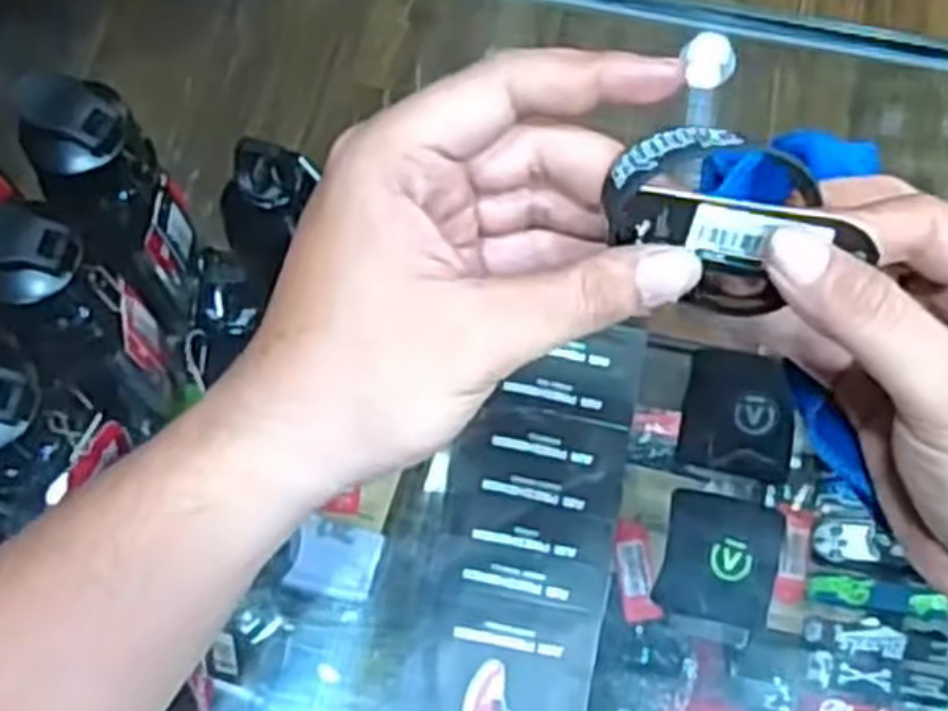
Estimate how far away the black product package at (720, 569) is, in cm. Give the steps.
Edges: (732, 496), (706, 623)
Physical size ≈ 8.1 cm
Size in pixels = √((732 − 706)² + (623 − 496)²) = 130 px
Focal length ≈ 1100 px
Depth = focal length × physical size / size in pixels = 1100 × 8.1 / 130 = 68.5 cm
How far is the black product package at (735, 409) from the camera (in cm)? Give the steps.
Edges: (736, 351), (737, 479)
Physical size ≈ 8.2 cm
Size in pixels = √((737 − 736)² + (479 − 351)²) = 128 px
Depth = focal length × physical size / size in pixels = 1100 × 8.2 / 128 = 70.5 cm
